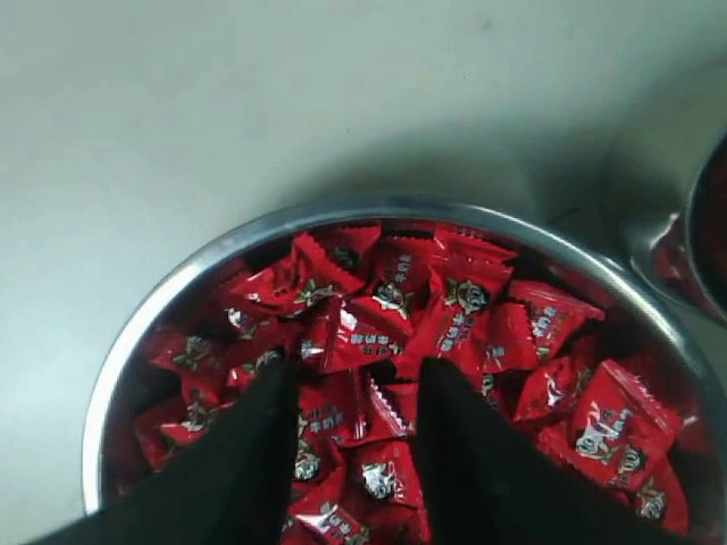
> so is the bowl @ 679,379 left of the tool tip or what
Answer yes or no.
No
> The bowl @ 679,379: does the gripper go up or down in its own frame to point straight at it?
Move down.
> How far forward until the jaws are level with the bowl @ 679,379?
0.052 meters ahead.
